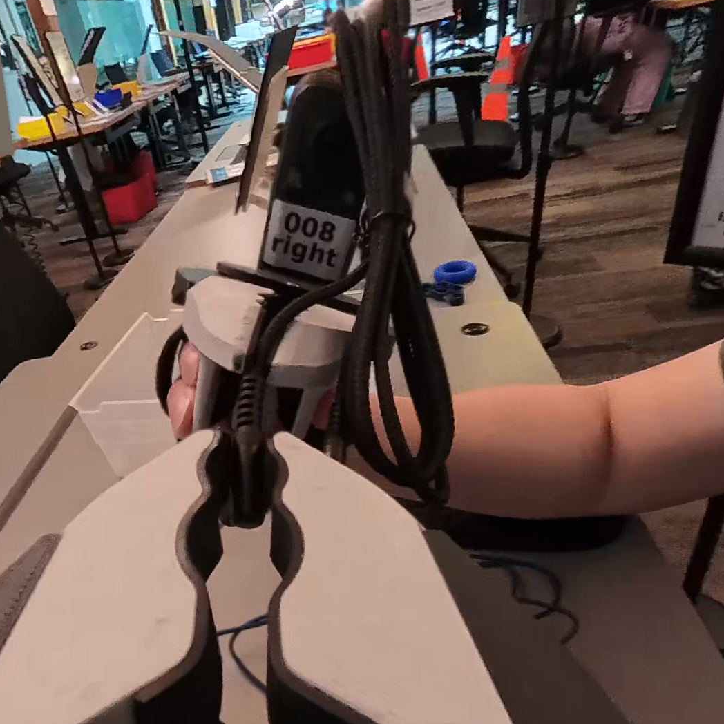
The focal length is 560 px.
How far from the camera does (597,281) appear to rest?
8.470ft

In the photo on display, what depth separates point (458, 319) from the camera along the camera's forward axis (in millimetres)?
809

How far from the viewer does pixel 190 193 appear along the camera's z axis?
187.1cm

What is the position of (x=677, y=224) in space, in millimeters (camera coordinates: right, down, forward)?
(377, -155, 847)

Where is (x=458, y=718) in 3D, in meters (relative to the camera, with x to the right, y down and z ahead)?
(0.011, 0.042, 0.062)

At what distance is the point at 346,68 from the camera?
157 mm

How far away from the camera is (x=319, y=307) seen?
222 millimetres

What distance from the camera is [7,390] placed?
0.753 meters

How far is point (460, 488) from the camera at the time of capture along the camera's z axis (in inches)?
16.40

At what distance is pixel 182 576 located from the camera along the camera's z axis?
0.077m

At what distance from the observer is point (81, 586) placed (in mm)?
72

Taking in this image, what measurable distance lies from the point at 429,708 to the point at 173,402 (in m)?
0.157

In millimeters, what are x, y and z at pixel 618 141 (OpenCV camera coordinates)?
(1555, -1334, 4389)
